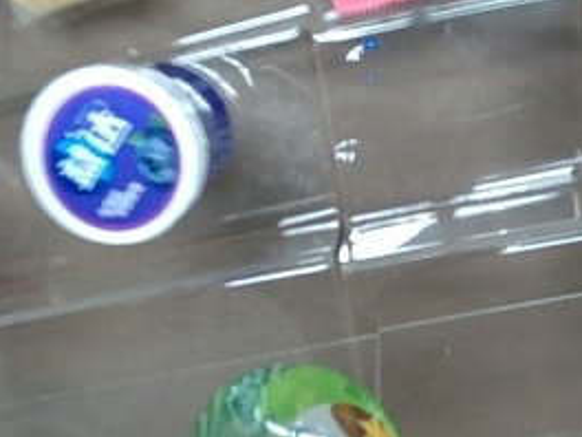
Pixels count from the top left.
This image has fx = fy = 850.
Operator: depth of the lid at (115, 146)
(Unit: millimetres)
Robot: 260
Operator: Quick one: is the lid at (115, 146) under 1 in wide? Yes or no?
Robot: no
